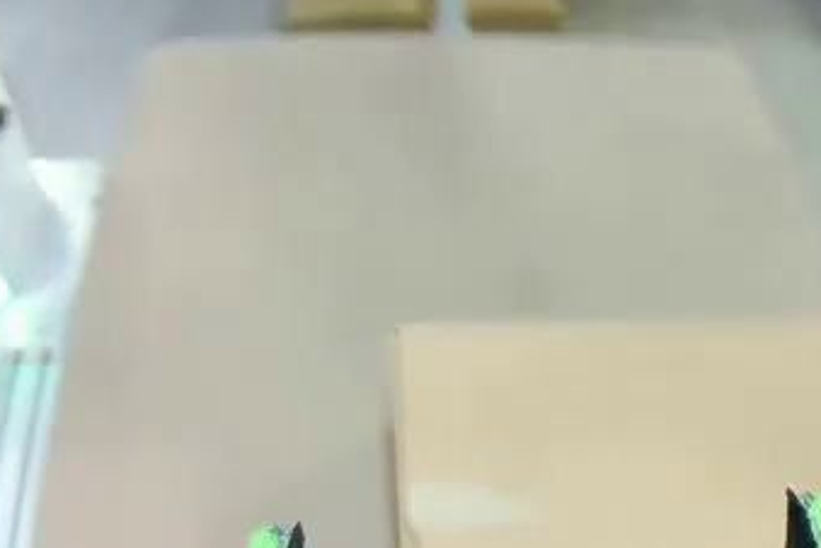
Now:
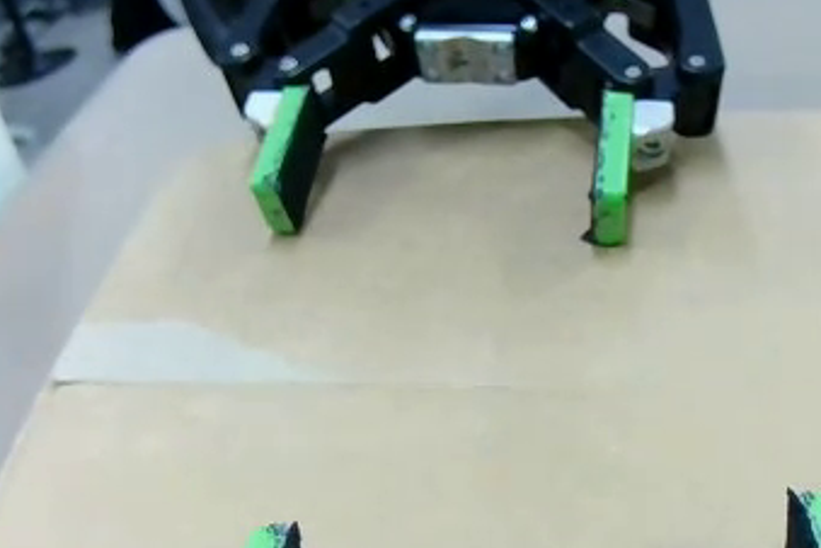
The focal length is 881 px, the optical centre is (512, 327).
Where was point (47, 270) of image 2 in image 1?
[171, 325]
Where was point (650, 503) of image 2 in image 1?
out of view
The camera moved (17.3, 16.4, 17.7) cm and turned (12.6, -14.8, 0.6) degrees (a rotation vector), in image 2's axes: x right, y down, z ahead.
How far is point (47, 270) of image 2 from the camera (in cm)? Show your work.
Same point in image 1: (171, 325)
Lens distortion: too large to triangulate
Estimated depth ≈ 43.4 cm
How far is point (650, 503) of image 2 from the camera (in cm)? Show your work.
Same point in image 1: out of view, so can't triangulate
Estimated depth ≈ 15.5 cm
